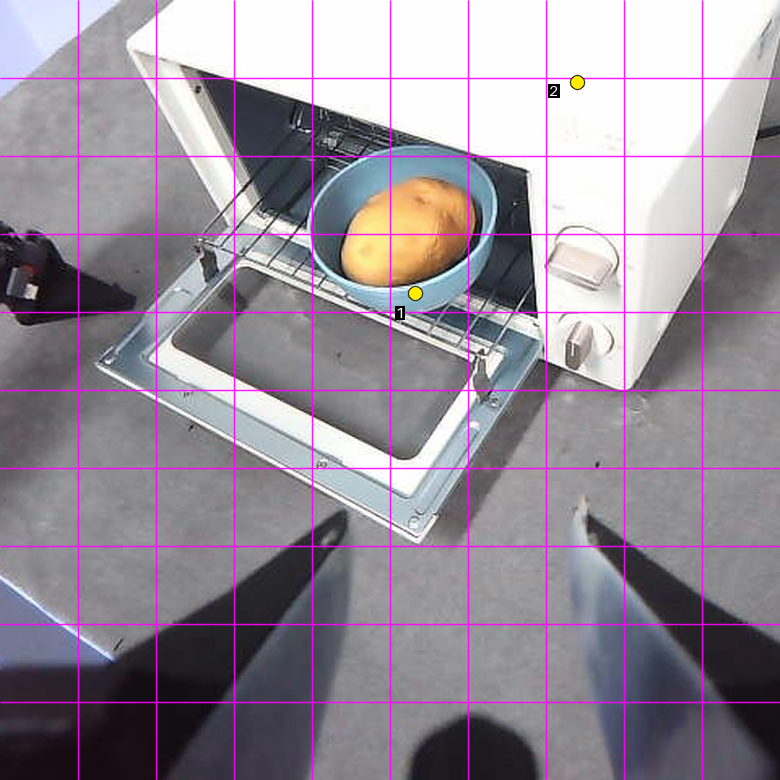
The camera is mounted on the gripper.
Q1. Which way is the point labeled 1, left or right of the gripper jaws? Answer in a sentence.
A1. The side of the gripper that the point labeled 1 is on is the left.

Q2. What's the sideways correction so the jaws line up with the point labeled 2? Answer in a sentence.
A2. The TCP must translate sideways to align with the point labeled 2, by 0.062 m to the right.

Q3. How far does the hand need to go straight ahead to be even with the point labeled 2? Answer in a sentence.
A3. The fingertips would draw even with the point labeled 2 after a forward move of 0.303 m.

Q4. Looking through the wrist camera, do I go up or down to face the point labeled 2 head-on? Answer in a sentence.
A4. Pointing the TCP at the point labeled 2 means moving it in the image up.

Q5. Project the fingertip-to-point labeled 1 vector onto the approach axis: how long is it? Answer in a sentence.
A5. Looking down the gripper's axis, the fingertips are behind the point labeled 1 by 0.309 m.

